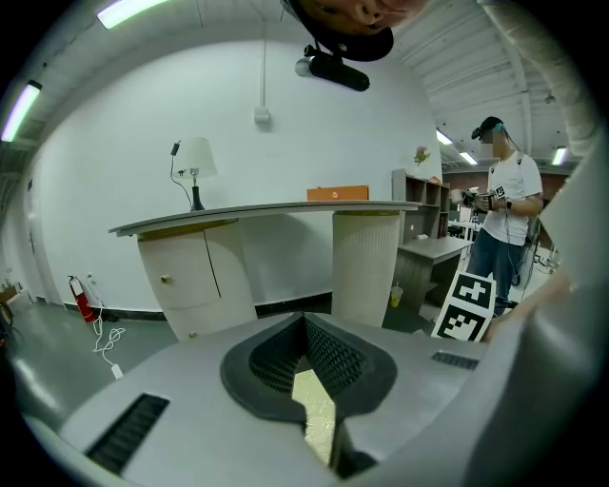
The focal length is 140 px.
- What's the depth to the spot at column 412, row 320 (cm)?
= 79.0
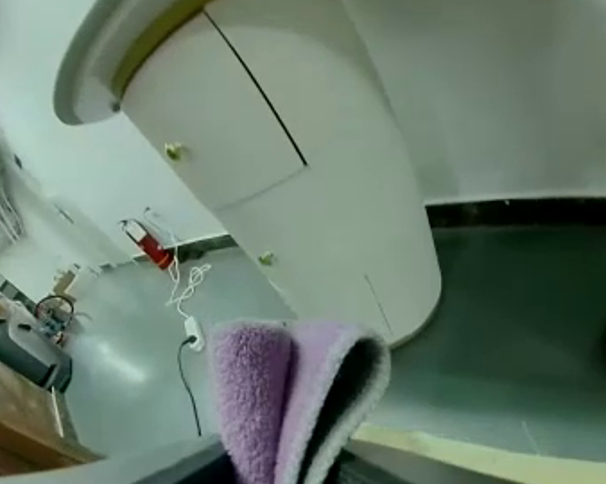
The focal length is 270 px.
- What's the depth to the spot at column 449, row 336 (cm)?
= 57.2
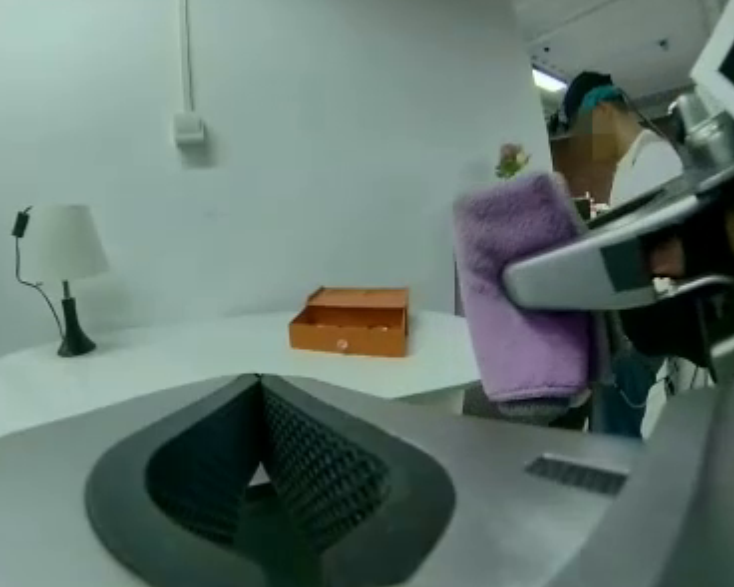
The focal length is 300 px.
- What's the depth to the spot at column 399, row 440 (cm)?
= 8.0
